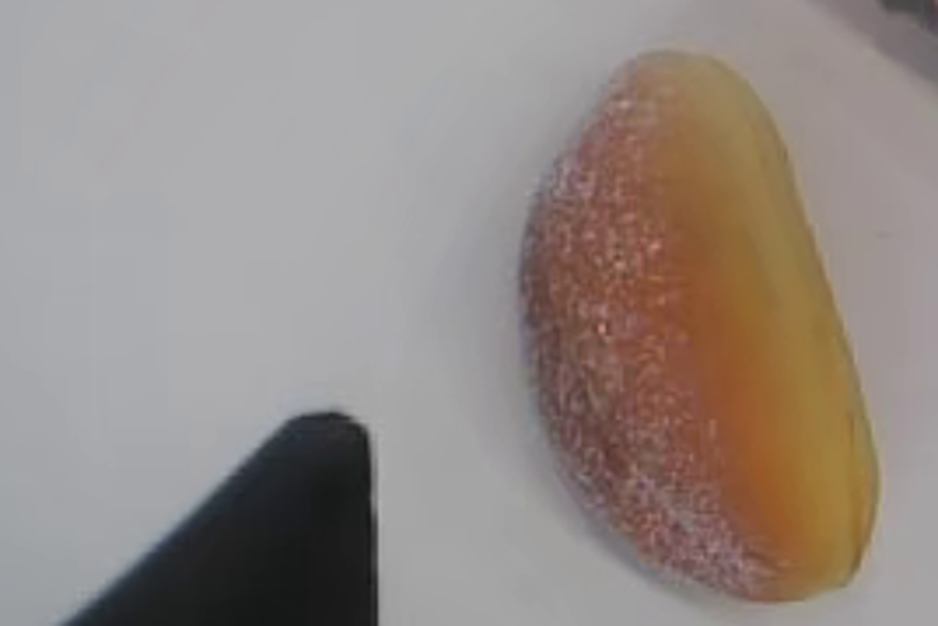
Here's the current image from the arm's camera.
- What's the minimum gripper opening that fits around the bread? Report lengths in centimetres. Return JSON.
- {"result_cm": 6.1}
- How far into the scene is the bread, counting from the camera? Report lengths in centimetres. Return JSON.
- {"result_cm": 32.6}
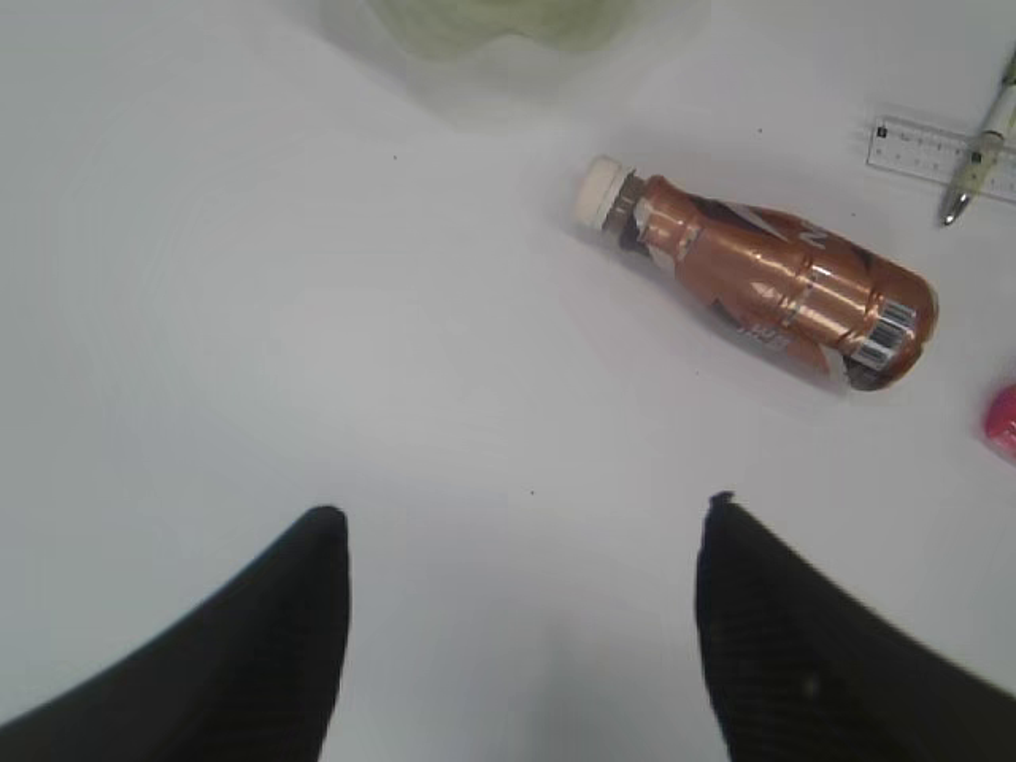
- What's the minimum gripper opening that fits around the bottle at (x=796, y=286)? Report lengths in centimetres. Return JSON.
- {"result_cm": 5.3}
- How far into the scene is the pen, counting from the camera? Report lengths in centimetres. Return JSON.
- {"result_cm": 40.1}
